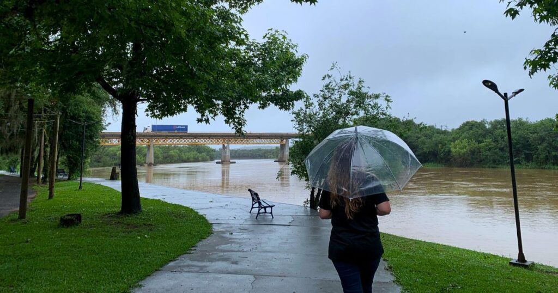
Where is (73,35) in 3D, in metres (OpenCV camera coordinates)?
(-3.66, -1.98, 6.31)

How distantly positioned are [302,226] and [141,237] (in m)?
3.84

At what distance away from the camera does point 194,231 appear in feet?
26.2

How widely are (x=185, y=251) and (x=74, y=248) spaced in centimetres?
197

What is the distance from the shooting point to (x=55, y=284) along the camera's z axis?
14.7ft

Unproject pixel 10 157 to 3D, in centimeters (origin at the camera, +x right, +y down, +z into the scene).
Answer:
(-2767, 115, 3638)

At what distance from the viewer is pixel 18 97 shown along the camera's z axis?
1859cm

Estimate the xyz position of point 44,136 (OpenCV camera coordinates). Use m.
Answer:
(-16.98, -0.73, 25.66)

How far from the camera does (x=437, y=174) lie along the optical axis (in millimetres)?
43500

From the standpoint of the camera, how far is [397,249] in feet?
22.4

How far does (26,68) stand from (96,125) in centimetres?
1798

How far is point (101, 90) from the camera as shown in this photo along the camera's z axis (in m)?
20.0

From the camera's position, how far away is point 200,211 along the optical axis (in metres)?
11.7

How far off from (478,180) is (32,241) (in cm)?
3524

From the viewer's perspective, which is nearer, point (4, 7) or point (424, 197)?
point (4, 7)

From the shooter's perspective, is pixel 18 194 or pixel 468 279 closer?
pixel 468 279

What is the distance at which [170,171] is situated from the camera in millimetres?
52031

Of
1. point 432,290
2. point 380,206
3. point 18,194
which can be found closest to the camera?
point 380,206

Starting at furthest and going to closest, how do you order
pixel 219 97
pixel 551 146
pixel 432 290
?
pixel 551 146 > pixel 219 97 > pixel 432 290

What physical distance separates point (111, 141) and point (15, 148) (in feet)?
119

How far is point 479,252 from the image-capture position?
845 centimetres

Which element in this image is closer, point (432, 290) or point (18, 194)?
point (432, 290)

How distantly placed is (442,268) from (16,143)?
27393mm
